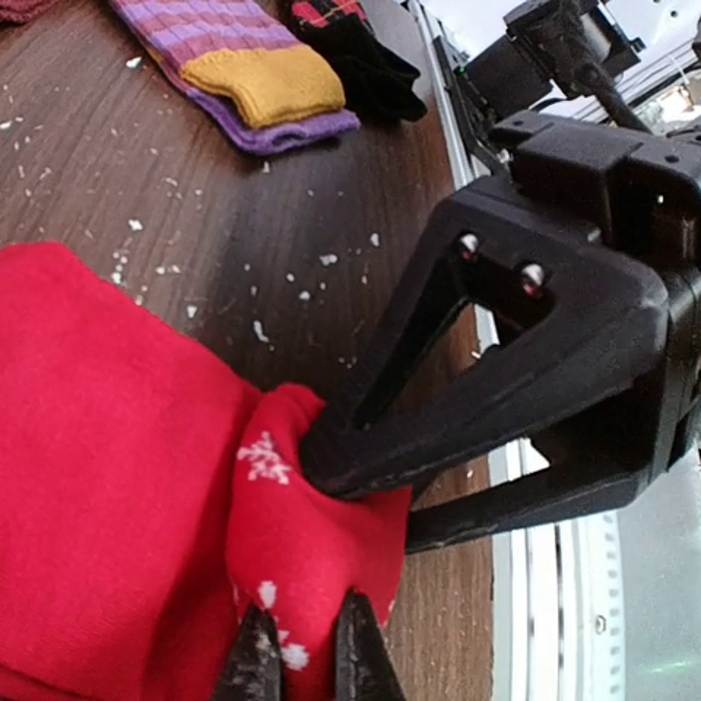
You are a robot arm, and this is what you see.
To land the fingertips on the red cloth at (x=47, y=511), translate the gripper 48 mm left, 29 mm up and 3 mm back.
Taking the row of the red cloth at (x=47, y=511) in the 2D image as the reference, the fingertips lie below it.
